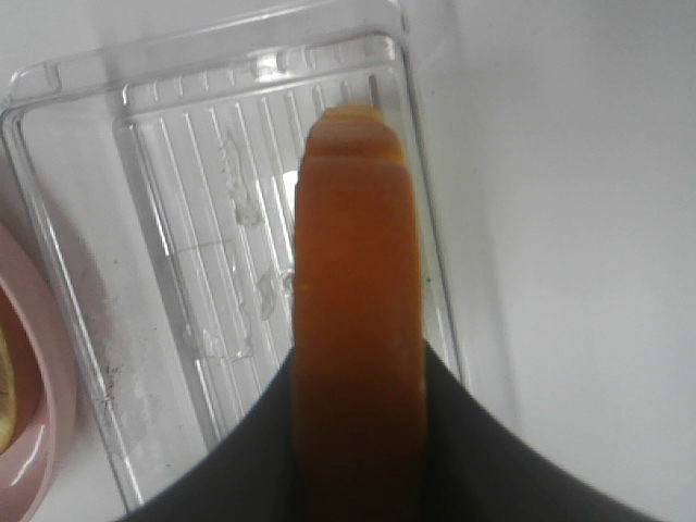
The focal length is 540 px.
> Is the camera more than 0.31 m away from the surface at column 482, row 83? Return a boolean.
false
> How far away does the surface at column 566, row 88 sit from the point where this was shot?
roughly 0.197 m
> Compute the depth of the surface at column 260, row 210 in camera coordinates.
roughly 0.227 m
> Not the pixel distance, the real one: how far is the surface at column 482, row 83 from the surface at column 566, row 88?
roughly 0.029 m
